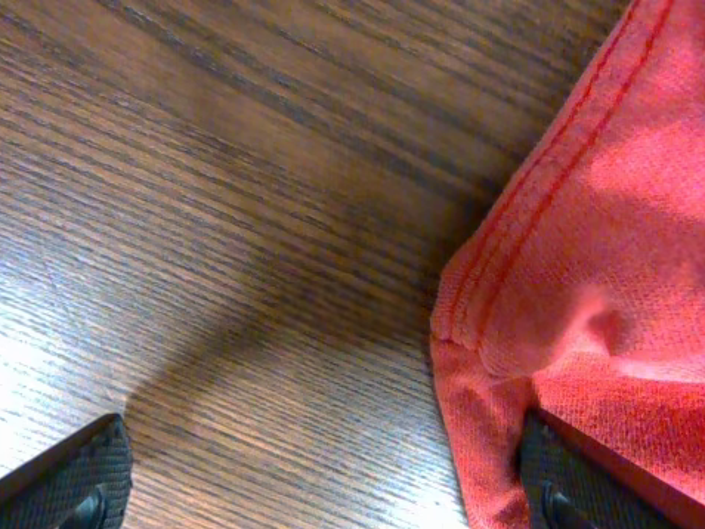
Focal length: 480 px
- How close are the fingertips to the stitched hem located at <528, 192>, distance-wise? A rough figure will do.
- 6 centimetres
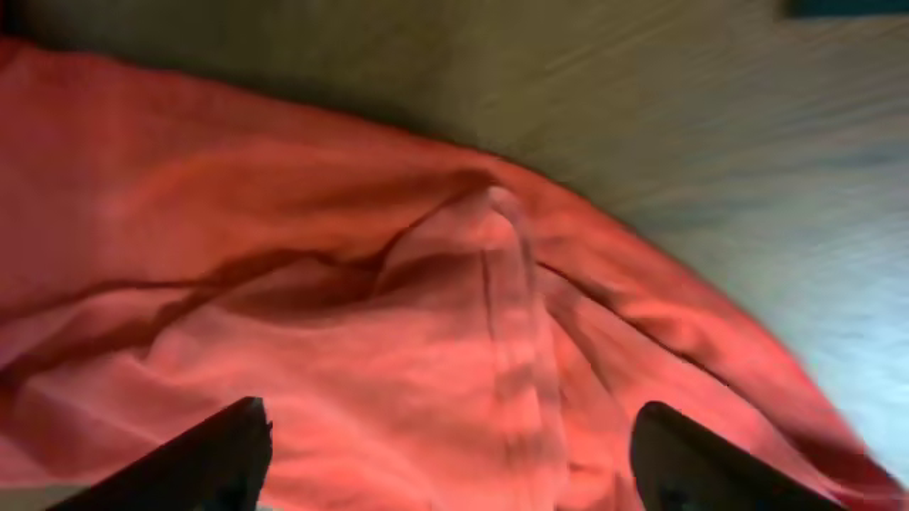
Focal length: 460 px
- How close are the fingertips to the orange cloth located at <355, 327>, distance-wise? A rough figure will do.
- 14 centimetres
